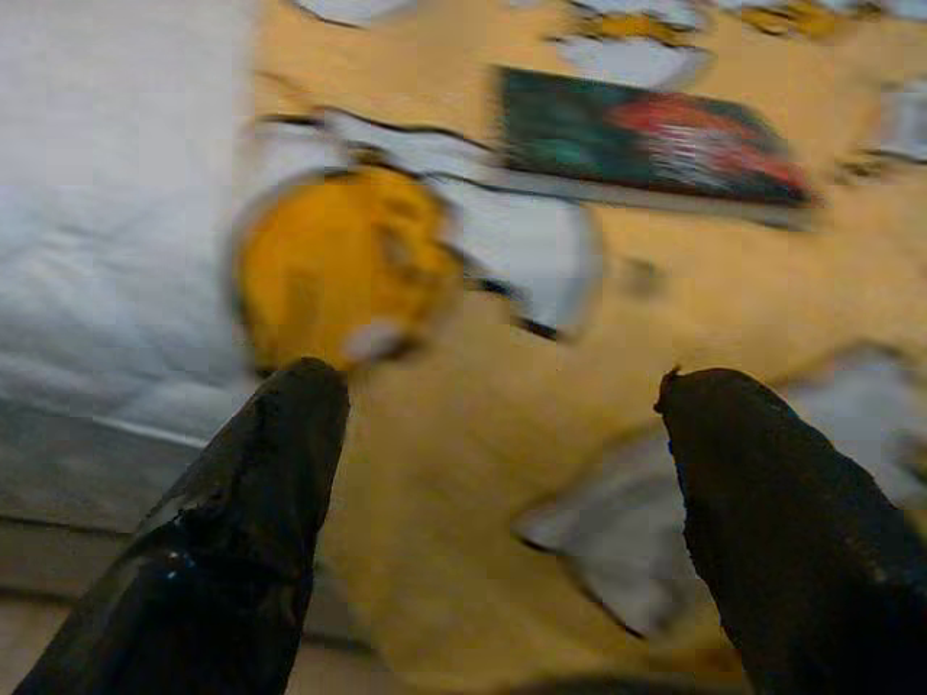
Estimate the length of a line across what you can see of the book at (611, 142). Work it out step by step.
True size ≈ 19.2 cm
Opposite edges: (501, 128), (797, 166)
Apparent size = √((797 − 501)² + (166 − 128)²) = 298 px
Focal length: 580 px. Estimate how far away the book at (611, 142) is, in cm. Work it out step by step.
Distance = focal length × true size ÷ apparent size = 580 × 19.2 ÷ 298 = 37.4 cm
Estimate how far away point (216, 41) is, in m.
0.504
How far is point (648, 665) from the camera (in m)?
0.372
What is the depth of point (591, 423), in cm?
29.9
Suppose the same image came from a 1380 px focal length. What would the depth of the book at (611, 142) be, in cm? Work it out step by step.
Distance = focal length × true size ÷ apparent size = 1380 × 19.2 ÷ 298 = 88.9 cm
